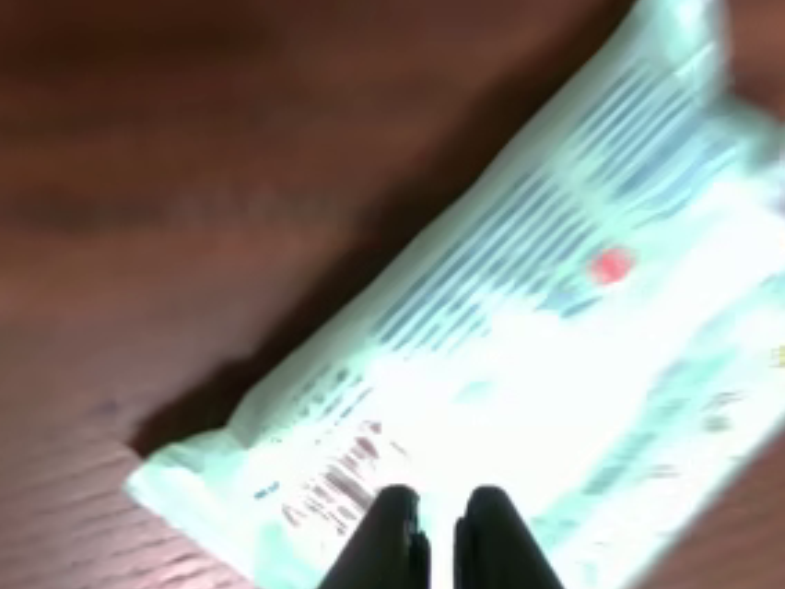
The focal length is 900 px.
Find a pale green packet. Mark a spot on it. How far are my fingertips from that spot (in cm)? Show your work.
Where the fingertips would meet: pixel (424, 534), depth ~ 9.5 cm
Pale green packet: pixel (620, 313), depth ~ 15.6 cm
Forward = object depth - fingertip depth = 15.6 - 9.5 = 6.1 cm
Right of the fingertips ~ 3.3 cm
Down from the fingertips ~ -1.7 cm
Total distance = sqrt(forward**2 + right**2 + down**2) = sqrt(6.1**2 + 3.3**2 + (-1.7)**2) = 7.1 cm
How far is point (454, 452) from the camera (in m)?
0.15
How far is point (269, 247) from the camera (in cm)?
16.2
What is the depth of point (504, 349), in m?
0.15
